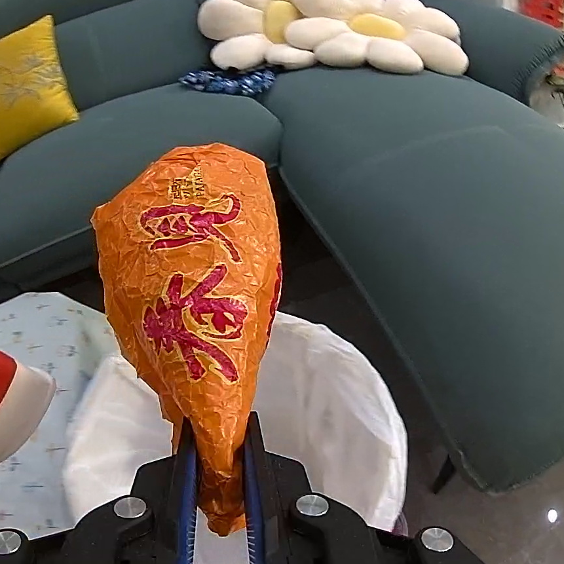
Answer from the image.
Query: For the quickest grab of the crinkled orange paper wrapper, should the gripper parked at the right or left edge of the picture be used?
Result: Left.
Query: With 12 o'clock as straight ahead, which is closer to the direction of the crinkled orange paper wrapper for a viewer in front of the camera looking back at it: 3 o'clock or 9 o'clock?
Result: 3 o'clock.
